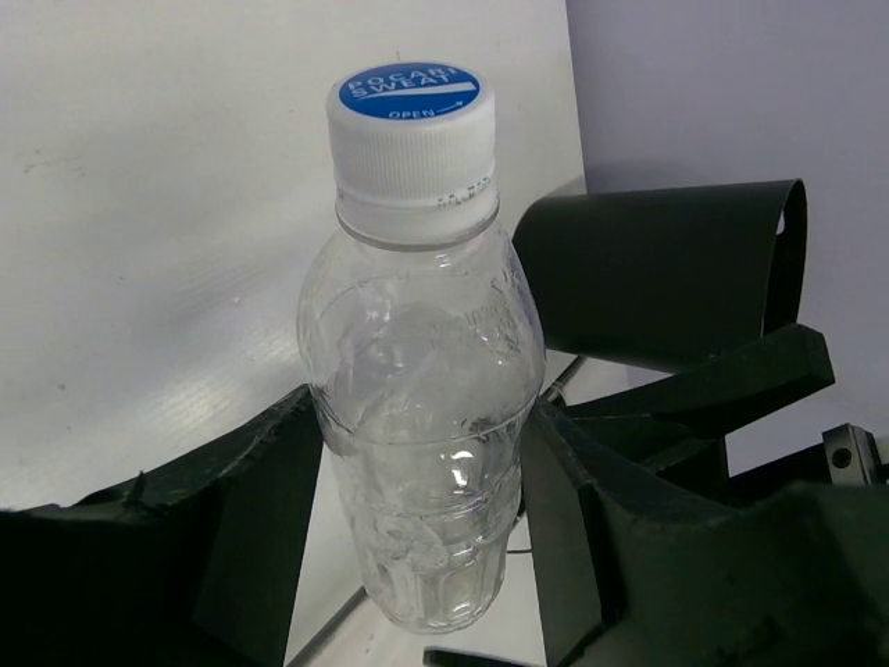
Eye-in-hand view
distance from fingertips to the bottle? Give it in centimetres.
Answer:
I'd put it at 4.0 cm.
